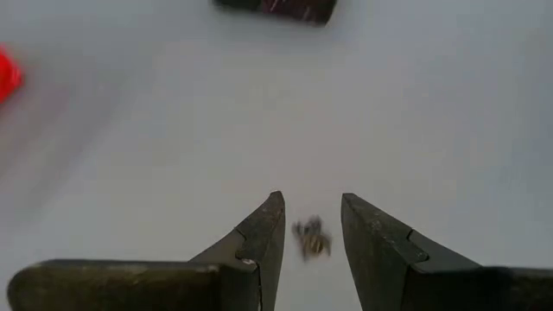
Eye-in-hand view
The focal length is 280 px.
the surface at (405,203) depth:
0.219 metres
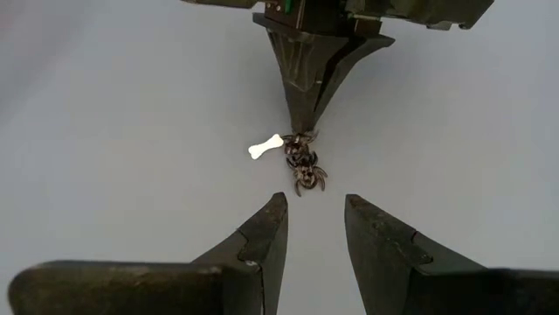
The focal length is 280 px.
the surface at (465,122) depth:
0.220 metres
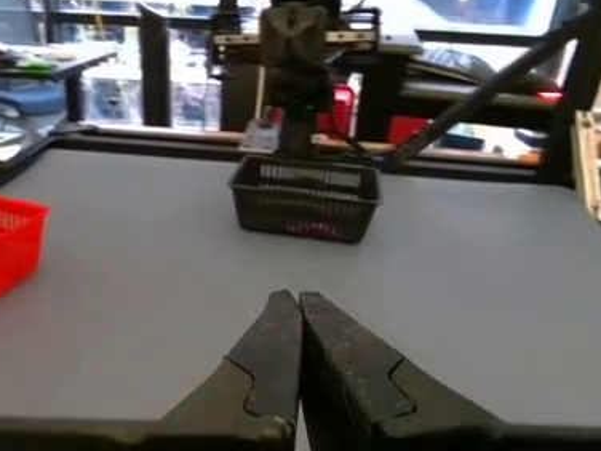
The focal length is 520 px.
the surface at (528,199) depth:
0.710 metres
